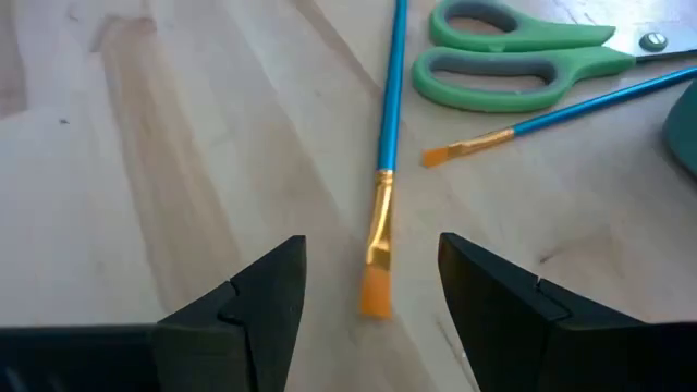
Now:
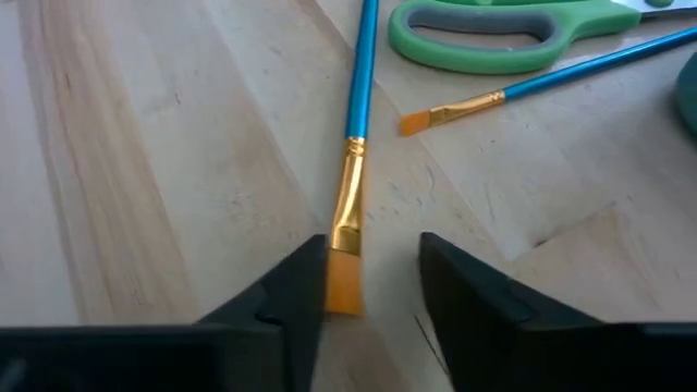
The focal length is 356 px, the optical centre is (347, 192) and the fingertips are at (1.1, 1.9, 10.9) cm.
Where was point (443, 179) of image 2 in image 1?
[461, 204]
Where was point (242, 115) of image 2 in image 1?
[290, 150]
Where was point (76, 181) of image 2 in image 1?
[156, 205]
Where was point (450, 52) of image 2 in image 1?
[466, 95]
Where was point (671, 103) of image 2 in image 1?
[661, 137]
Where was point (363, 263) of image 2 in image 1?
[392, 277]
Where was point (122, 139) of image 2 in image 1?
[191, 171]
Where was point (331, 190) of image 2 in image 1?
[366, 215]
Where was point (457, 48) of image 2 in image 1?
[472, 91]
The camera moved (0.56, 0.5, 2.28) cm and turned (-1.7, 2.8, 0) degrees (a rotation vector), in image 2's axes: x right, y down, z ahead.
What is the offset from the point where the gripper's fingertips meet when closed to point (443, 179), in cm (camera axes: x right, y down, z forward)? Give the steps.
In image 1: (461, 204)
Lens distortion: small, but the shift is too small to rely on once the turn is undone
Depth ≈ 11.3 cm
Right of the camera = (x − centre x) × depth / focal length = (443 − 347) × 11.3 / 356 = 3.0 cm
Down from the camera = (y − centre y) × depth / focal length = (179 − 192) × 11.3 / 356 = -0.4 cm
From the fingertips = (right, down, depth) − fingertips = (3.0, -0.4, 11.3) − (1.1, 1.9, 10.9) = (1.9, -2.3, 0.4) cm
Would closing now pinch that exact spot? no
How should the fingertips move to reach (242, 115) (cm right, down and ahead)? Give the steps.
In image 1: (290, 150)
Lens distortion: small
Without the rotation = (290, 150) rotated by (1.7, -2.8, 0) degrees = (272, 139)
Parallax in x = 272 − 242 = 30 px
Pixels from centre = 272 − 347 = -75 px
Depth = (focal length × move right − pixels from centre × move ahead) / parallax = (356 × 0.56 − (-75) × 2.28) / 30 = (199.36 − (-171)) / 30 = 370.36 / 30 = 12.3 cm
Right of the camera = (x − centre x) × depth / focal length = (242 − 347) × 12.3 / 356 = -3.6 cm
Down from the camera = (y − centre y) × depth / focal length = (115 − 192) × 12.3 / 356 = -2.7 cm
From the fingertips = (right, down, depth) − fingertips = (-3.6, -2.7, 12.3) − (1.1, 1.9, 10.9) = (-4.7, -4.6, 1.4) cm
Would closing now pinch that exact spot? no
